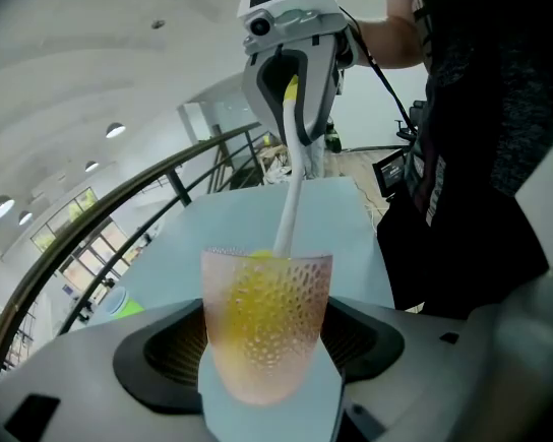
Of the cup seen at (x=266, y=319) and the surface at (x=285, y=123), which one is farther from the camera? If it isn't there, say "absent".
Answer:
The surface at (x=285, y=123).
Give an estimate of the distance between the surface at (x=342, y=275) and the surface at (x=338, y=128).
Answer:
150.6 inches.
